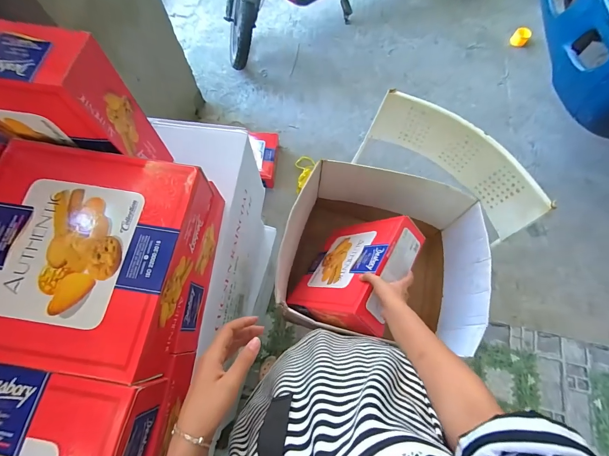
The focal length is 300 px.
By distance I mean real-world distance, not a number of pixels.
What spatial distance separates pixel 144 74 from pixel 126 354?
1182 mm

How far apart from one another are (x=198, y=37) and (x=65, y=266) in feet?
6.83

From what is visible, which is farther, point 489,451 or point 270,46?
point 270,46

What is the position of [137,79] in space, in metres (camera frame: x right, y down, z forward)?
(-0.635, -0.565, 1.137)

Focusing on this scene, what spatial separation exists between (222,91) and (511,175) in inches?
65.33

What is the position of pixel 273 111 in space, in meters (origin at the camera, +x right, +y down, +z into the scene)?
(-0.177, -0.672, 1.709)

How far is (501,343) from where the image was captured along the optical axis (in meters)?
1.25

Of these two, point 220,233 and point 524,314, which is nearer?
point 220,233

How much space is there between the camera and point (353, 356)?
434mm

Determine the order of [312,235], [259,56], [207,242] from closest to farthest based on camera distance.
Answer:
1. [207,242]
2. [312,235]
3. [259,56]

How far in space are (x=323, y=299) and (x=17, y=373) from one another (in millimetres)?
502

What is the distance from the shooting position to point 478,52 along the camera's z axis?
181.3 centimetres

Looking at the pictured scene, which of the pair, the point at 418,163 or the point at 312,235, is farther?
the point at 418,163

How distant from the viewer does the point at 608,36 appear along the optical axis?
36.92 inches

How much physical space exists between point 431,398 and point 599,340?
1448 mm

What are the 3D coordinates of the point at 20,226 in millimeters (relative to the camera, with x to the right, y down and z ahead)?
(-359, -2, 380)

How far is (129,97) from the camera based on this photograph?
0.45 metres

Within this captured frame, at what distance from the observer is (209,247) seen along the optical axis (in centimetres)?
52.1

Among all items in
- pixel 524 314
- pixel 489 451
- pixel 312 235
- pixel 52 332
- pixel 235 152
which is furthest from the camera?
pixel 524 314

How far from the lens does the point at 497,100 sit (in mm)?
1702

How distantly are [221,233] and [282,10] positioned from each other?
202.6 centimetres

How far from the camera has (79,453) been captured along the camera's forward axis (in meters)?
0.30

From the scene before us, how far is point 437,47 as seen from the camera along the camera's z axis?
6.001 feet
